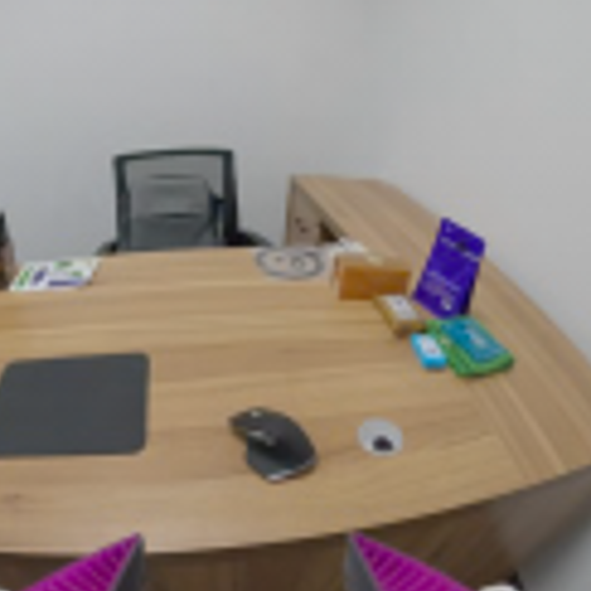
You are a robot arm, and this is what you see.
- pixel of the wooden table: (167, 331)
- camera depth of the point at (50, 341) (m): 0.658
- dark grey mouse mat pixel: (60, 409)
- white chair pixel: no white chair in view
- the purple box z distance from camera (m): 0.846
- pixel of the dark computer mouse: (278, 448)
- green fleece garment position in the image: not visible
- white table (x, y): not in view
